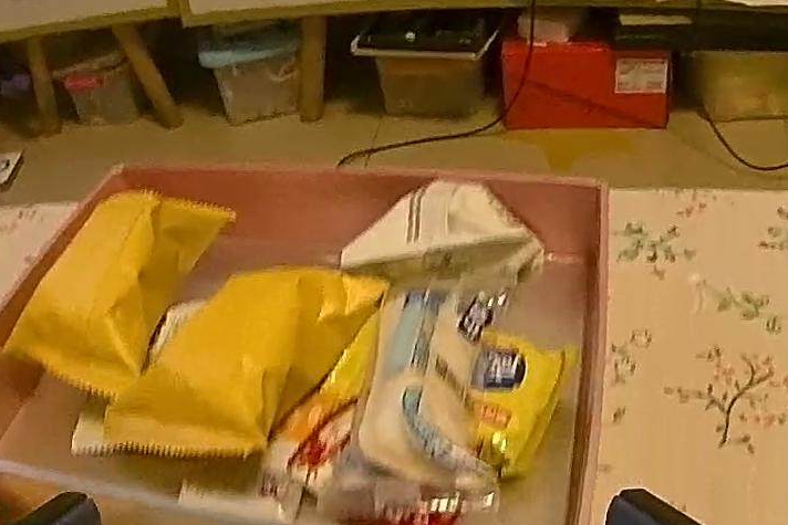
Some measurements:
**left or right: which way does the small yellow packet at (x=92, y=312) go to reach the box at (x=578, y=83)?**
right

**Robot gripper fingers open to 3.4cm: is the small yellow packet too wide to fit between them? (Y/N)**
Y

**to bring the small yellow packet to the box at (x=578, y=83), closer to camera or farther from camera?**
farther

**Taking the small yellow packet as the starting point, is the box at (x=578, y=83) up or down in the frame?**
up

